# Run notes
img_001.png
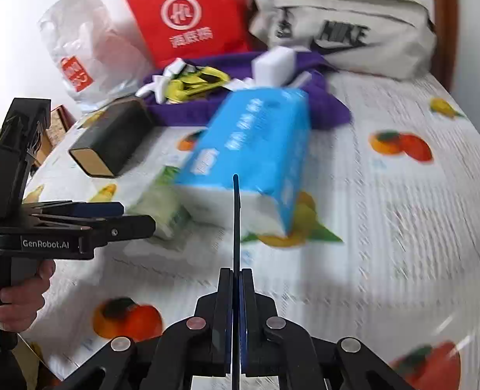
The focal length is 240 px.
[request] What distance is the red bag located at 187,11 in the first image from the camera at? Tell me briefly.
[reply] That's 0.384 m.
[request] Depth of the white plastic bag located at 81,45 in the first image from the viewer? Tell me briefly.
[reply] Its depth is about 0.372 m.
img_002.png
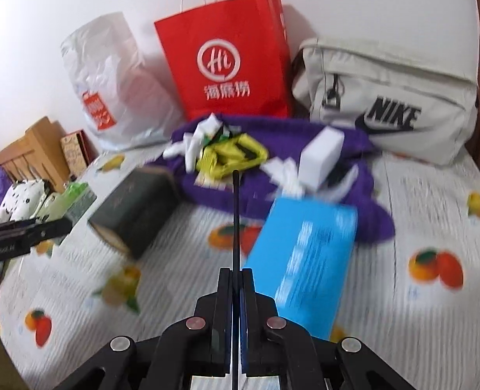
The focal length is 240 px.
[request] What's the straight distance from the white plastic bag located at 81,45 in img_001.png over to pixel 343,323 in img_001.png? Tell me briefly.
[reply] The distance is about 0.645 m.
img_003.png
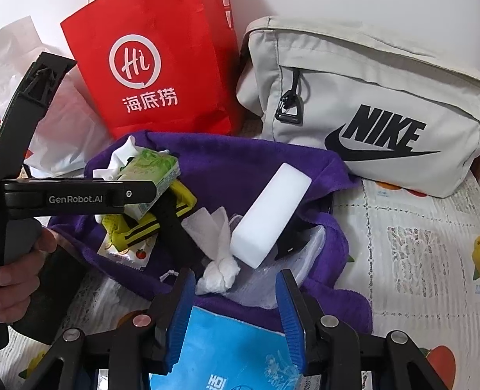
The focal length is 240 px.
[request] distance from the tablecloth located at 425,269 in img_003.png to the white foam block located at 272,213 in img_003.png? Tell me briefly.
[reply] 0.177 m
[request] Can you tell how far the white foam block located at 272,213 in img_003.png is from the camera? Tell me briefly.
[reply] It's 0.181 m away.
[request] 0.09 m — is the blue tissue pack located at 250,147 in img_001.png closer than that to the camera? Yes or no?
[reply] no
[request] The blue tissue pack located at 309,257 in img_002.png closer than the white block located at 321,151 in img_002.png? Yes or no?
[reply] yes
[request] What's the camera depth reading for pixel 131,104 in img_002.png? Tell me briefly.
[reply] I'd estimate 0.439 m.
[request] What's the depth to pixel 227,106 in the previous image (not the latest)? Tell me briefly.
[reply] Close to 0.473 m.
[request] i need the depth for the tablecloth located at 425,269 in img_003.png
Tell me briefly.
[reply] About 0.183 m from the camera.
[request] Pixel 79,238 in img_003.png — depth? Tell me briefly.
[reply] Around 0.258 m.
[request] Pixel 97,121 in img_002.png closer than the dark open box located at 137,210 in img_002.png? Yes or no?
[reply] no
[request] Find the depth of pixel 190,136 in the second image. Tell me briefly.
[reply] It's about 0.417 m away.
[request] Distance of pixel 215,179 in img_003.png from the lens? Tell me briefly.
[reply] Looks like 0.303 m.
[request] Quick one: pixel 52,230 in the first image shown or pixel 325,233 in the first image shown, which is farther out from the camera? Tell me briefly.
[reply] Pixel 325,233 in the first image shown is further.
